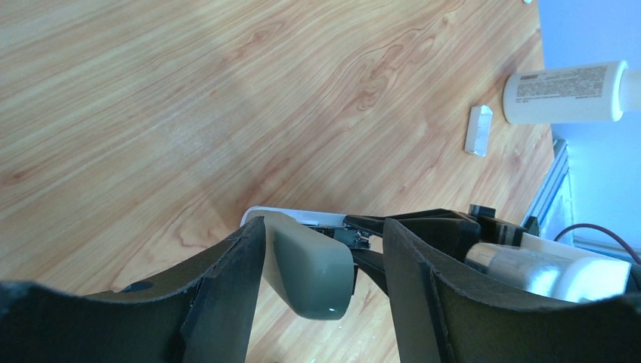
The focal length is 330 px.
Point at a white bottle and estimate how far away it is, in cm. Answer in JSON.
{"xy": [586, 94], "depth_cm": 37.6}
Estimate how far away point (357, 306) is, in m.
0.300
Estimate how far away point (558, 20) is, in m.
0.543
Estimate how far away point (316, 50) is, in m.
0.237
